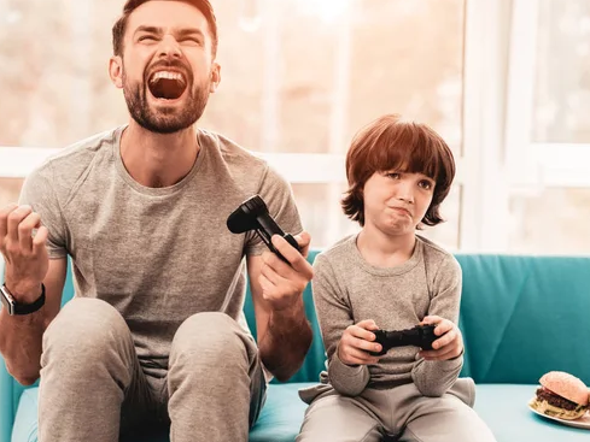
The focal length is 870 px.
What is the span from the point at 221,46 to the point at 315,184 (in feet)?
1.75

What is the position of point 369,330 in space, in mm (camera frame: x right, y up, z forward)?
(142, -208, 1652)

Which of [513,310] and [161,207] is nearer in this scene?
[161,207]

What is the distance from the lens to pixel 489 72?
113 inches

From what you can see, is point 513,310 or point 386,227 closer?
point 386,227

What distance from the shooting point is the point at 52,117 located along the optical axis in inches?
105

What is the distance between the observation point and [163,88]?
174 cm

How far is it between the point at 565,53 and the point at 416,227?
3.99ft

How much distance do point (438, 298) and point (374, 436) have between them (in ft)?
1.05

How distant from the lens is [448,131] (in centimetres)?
294

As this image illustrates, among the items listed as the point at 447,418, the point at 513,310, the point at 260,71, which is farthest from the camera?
the point at 260,71

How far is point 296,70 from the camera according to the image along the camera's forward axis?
2.79 meters

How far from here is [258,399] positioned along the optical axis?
174 centimetres

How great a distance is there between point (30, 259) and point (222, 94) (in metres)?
1.34

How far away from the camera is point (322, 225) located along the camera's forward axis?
9.39 feet

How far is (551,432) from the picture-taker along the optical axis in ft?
6.07

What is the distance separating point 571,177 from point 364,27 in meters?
0.84

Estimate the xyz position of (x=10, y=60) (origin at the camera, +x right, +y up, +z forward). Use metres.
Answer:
(-0.87, 0.49, 2.64)

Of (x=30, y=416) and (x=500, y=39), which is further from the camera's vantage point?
(x=500, y=39)

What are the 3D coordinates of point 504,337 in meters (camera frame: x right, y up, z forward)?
(0.55, -0.31, 2.30)

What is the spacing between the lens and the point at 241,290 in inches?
74.8

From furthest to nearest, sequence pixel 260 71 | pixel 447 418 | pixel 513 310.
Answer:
pixel 260 71 → pixel 513 310 → pixel 447 418

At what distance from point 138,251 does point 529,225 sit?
5.44 feet
